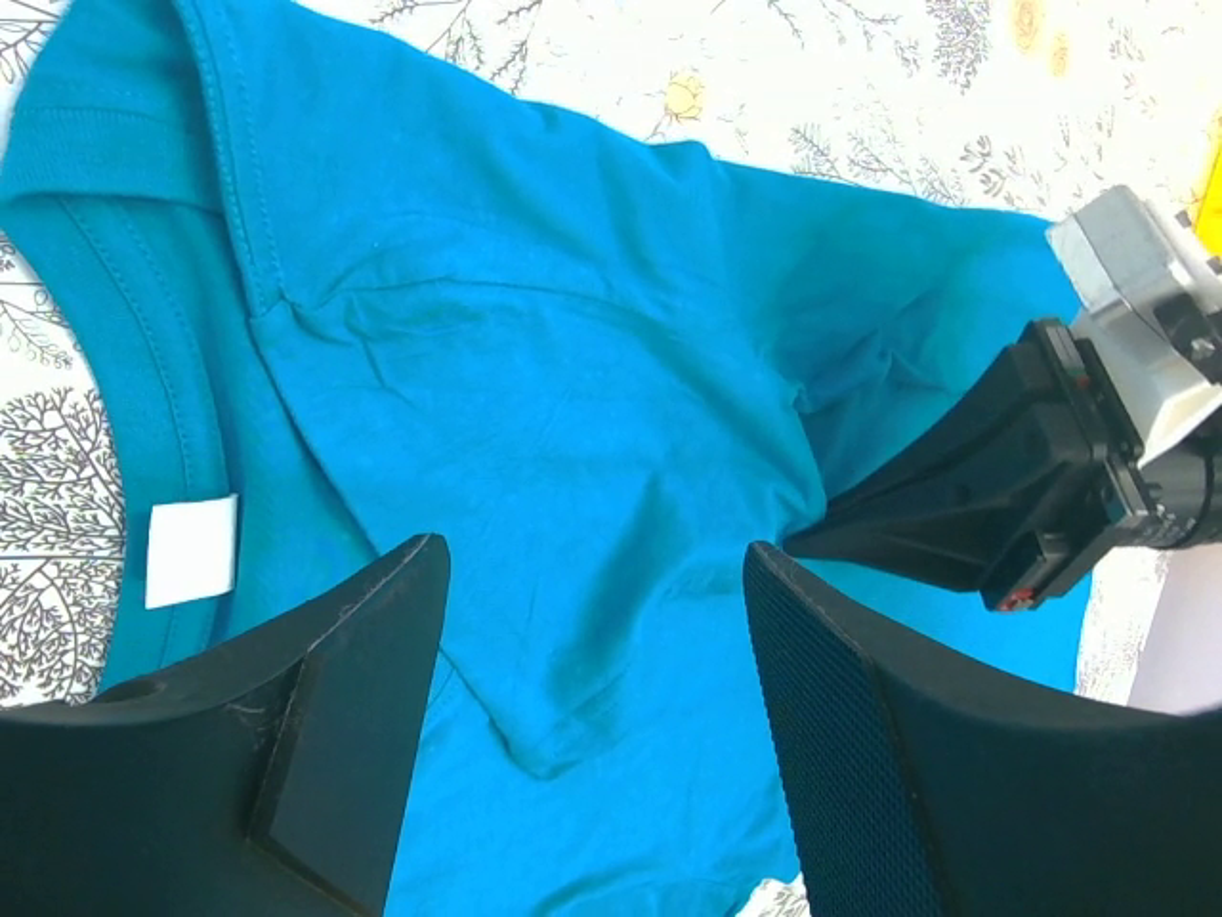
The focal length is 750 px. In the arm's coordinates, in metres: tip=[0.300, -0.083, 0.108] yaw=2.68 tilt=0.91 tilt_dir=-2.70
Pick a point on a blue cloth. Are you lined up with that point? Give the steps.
Blue cloth: at (379, 297)
Where the gripper would land if it went straight down: (401, 476)
Gap right in the image ≈ -0.005 m
Gap up in the image ≈ 0.051 m
Image right, in the arm's axes = (cos(yaw), sin(yaw)) = (cos(2.68), sin(2.68)) = (-0.895, 0.445)
Image up, in the arm's axes = (-sin(yaw), cos(yaw)) = (-0.445, -0.895)
Move = gap right × image right + gap up × image up = -0.005 × (-0.895, 0.445) + 0.051 × (-0.445, -0.895) = (-0.018, -0.048) m
New position = tip + move = (0.300, -0.083) + (-0.018, -0.048) = (0.282, -0.131) m
Distance to move = √((-0.018)² + (-0.048)²) = 0.051 m
Lined up (within 0.02 m)? 0.051 ≥ 0.02, so no
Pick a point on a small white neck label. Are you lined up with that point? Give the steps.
Small white neck label: at (193, 535)
Where the gripper would land if it went straight down: (401, 476)
Gap right in the image ≈ -0.057 m
Gap up in the image ≈ -0.006 m
Image right, in the arm's axes = (cos(yaw), sin(yaw)) = (cos(2.68), sin(2.68)) = (-0.895, 0.445)
Image up, in the arm's axes = (-sin(yaw), cos(yaw)) = (-0.445, -0.895)
Move = gap right × image right + gap up × image up = -0.057 × (-0.895, 0.445) + (-0.006) × (-0.445, -0.895) = (0.054, -0.020) m
New position = tip + move = (0.300, -0.083) + (0.054, -0.020) = (0.354, -0.103) m
Distance to move = √(0.054² + (-0.020)²) = 0.058 m
Lined up (within 0.02 m)? 0.058 ≥ 0.02, so no
